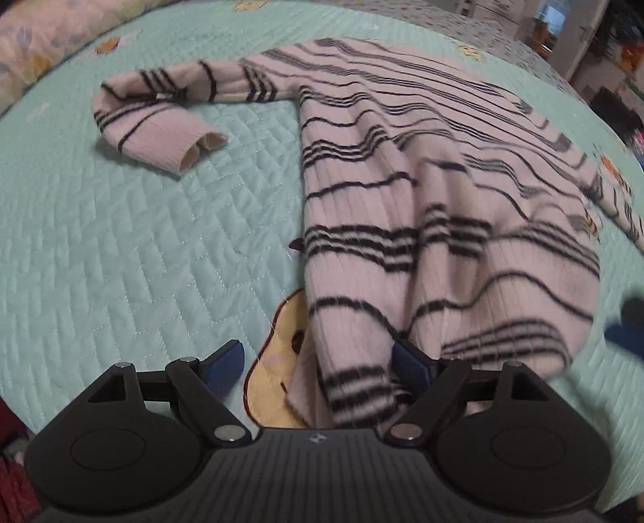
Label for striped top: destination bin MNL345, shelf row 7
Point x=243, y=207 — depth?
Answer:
About 19.5 centimetres
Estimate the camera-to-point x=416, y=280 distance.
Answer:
About 14.4 centimetres
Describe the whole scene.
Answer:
A pale pink knit top with dark stripes lies loosely spread on a mint-green quilted bed cover that has cartoon-like prints. A black two-fingered gripper reaches in from the bottom edge, with its fingertips near the lower part of the top. Part of a patterned floor and some household clutter show in the upper right.
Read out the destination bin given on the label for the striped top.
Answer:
The destination bin is MNL345.
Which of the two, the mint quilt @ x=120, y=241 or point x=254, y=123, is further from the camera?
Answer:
Point x=254, y=123
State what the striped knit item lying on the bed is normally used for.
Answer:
It is a long-sleeved top, worn on the upper body as clothing.
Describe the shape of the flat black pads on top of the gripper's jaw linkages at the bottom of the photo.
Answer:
They are rounded, close to circular.
